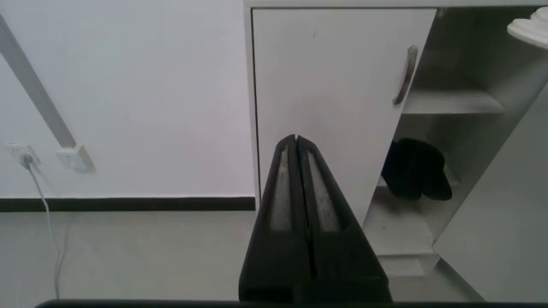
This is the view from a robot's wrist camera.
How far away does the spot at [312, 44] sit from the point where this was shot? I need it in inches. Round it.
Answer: 15
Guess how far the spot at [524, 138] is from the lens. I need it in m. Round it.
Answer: 0.49
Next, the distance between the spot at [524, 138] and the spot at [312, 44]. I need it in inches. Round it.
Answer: 17
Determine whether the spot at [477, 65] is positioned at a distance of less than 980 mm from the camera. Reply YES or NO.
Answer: YES.
